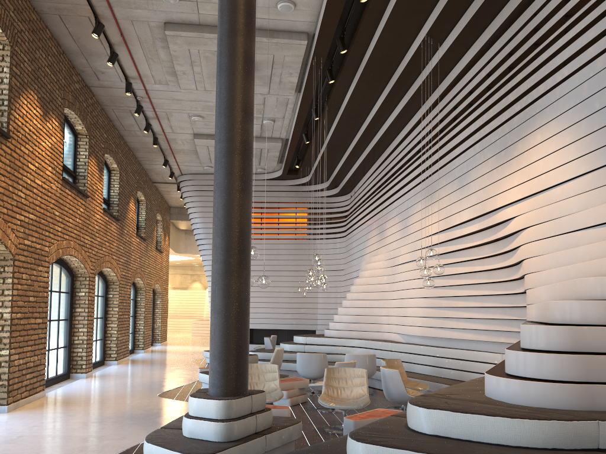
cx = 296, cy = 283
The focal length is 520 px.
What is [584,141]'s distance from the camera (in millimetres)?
5040

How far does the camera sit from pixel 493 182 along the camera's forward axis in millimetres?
6878

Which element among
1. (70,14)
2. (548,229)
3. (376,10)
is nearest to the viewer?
(548,229)

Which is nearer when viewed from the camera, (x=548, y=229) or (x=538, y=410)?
(x=538, y=410)

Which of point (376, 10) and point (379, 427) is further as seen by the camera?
point (376, 10)

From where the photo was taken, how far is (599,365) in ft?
10.9

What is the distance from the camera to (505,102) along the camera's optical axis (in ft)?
21.6

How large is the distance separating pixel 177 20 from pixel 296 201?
9.64 m

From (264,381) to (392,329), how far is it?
471 centimetres

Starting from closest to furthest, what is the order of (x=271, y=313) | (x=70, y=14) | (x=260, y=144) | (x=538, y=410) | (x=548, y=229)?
(x=538, y=410) → (x=548, y=229) → (x=70, y=14) → (x=260, y=144) → (x=271, y=313)

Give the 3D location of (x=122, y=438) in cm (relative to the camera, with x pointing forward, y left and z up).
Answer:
(605, 202, -180)

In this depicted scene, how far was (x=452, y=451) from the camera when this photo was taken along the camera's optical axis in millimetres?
2924

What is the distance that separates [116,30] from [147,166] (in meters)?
8.53

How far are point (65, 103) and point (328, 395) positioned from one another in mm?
7199

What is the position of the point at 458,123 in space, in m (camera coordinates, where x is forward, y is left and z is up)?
(8.21, -2.54, 2.52)

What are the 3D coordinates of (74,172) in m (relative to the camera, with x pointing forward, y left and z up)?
(10.95, 4.67, 2.33)

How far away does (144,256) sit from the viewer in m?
17.7

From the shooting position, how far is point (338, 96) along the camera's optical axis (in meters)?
10.7

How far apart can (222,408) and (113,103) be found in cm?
953

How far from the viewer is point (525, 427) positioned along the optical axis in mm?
3000

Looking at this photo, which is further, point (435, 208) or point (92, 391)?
point (92, 391)

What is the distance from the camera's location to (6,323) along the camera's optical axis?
7.46 meters

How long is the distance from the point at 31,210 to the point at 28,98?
5.55 feet
